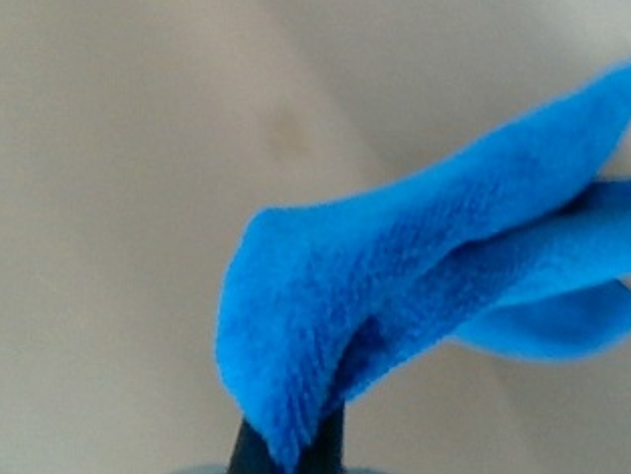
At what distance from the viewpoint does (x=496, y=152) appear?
194 mm

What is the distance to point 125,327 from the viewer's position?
500mm

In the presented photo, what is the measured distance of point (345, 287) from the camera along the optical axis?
14.8cm

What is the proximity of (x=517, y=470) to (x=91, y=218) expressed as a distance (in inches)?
11.49

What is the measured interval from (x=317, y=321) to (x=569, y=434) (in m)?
0.31

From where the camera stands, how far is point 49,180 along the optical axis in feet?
1.66

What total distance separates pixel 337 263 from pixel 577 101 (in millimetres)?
122

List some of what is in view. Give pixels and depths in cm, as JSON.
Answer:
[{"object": "towel", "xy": [458, 263], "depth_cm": 17.2}]

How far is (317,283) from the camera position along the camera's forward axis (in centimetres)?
14.7

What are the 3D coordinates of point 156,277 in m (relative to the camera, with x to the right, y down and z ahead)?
(-0.097, 0.023, 0.487)

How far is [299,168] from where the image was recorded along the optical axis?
17.41 inches

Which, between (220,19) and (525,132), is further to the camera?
(220,19)

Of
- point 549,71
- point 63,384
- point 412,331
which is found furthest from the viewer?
point 63,384

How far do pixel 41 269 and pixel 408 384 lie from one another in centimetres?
25.0

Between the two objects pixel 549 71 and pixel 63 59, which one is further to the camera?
pixel 63 59

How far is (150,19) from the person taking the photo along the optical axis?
1.523ft

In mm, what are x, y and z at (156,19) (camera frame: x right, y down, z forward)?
(-95, -131, 462)

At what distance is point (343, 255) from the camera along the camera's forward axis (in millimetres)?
152
